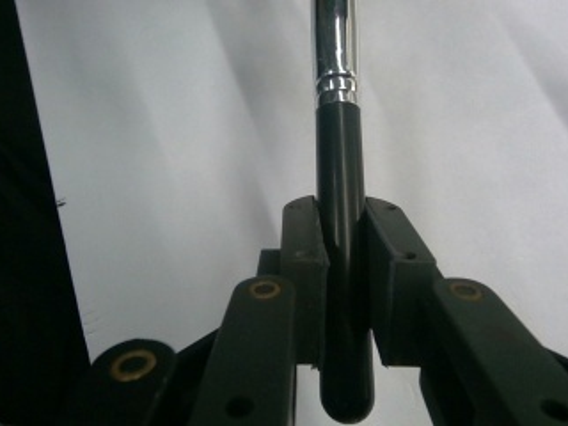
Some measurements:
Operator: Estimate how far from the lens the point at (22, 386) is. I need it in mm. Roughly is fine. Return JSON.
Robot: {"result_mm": 180}
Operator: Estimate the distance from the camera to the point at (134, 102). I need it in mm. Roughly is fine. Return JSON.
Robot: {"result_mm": 178}
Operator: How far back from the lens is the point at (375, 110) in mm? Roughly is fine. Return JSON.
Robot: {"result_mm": 183}
